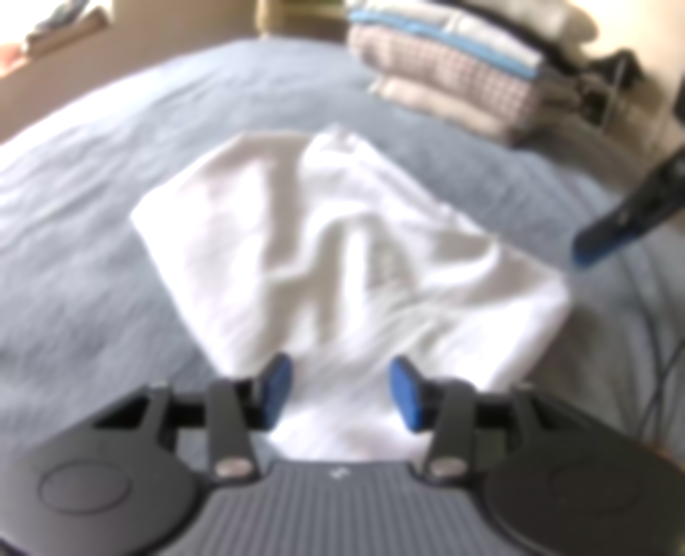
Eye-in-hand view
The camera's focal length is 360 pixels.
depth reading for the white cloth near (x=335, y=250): 8.7 inches
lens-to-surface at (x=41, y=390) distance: 6.5 inches
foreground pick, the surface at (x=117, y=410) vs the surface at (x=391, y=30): The surface at (x=117, y=410)
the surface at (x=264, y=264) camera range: 8.1 inches
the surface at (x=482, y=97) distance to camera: 13.9 inches
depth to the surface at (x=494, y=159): 13.5 inches
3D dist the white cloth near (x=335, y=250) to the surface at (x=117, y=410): 6.4 inches
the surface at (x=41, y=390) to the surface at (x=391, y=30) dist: 20.4 inches
